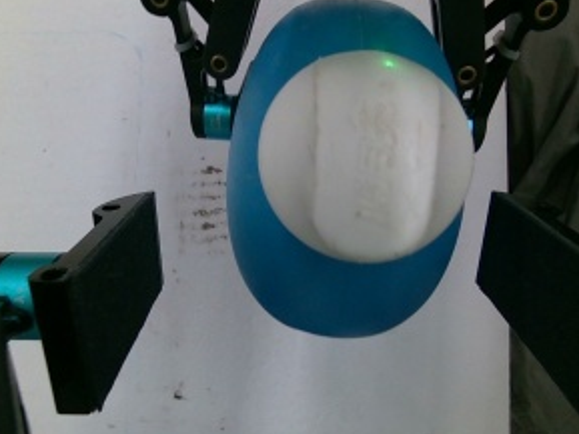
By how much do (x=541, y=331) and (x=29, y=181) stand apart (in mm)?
381

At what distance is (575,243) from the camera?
75 millimetres

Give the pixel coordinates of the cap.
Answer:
[369, 157]

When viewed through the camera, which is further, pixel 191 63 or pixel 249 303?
pixel 249 303

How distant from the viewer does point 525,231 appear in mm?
88

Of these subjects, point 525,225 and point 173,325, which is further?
point 173,325

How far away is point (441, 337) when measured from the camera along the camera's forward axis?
1.132 feet

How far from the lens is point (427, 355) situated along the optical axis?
0.34 meters

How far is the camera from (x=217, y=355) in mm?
345

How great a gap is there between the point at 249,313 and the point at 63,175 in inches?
7.51

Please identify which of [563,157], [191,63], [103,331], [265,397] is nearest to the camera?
[103,331]

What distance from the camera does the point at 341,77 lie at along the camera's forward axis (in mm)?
65

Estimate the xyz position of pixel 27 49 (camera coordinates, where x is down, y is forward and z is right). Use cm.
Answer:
(-14.3, 36.1, -22.3)

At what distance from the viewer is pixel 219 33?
119 millimetres

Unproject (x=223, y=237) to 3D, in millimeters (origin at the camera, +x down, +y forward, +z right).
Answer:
(16, 349, -53)

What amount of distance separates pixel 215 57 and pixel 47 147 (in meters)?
0.29

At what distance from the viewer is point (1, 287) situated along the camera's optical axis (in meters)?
0.07

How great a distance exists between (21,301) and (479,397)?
355 mm
